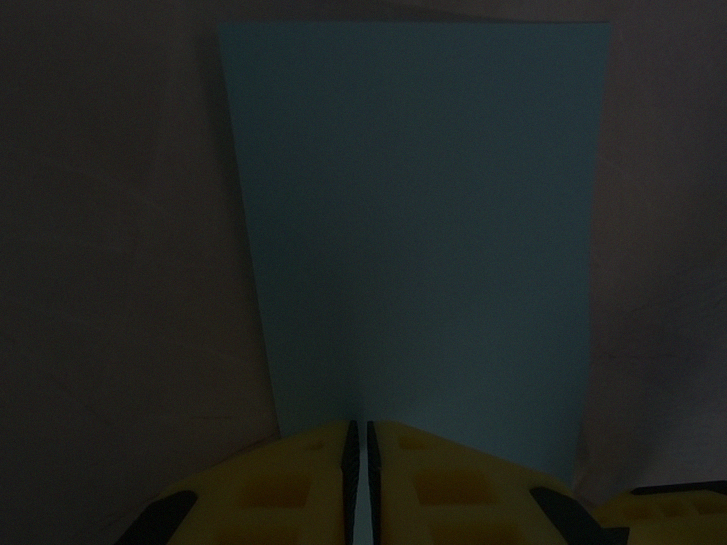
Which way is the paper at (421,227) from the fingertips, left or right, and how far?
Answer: 12 millimeters to the right.
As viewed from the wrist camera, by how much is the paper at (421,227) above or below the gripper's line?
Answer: 41 millimeters up.
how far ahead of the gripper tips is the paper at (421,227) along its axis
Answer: 17 millimeters.
